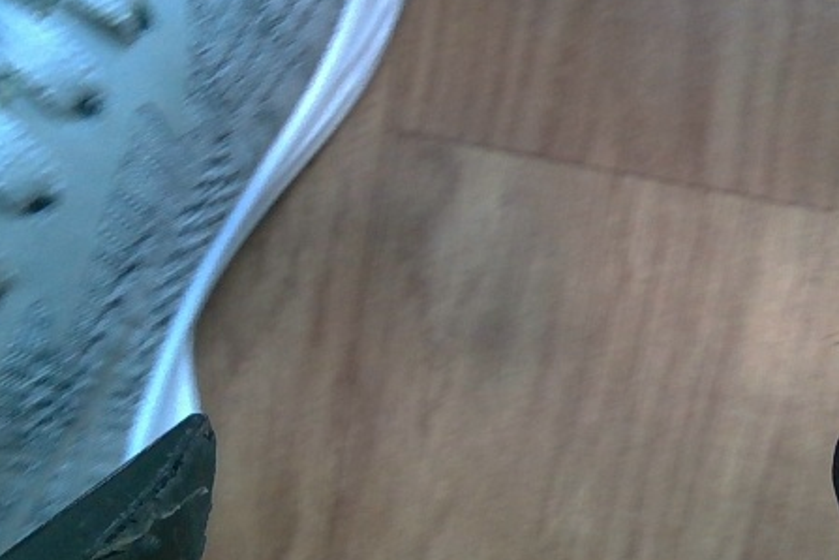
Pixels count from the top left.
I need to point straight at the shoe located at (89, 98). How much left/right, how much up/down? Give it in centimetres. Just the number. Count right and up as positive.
[-5.7, 4.1]

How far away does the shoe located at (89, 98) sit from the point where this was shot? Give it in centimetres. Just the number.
9.7

